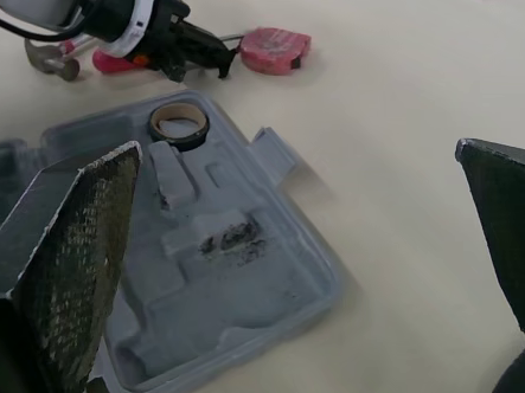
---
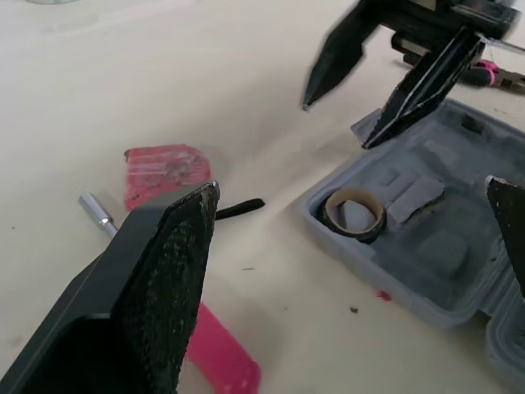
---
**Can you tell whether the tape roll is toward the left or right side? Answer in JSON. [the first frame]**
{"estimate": "left"}

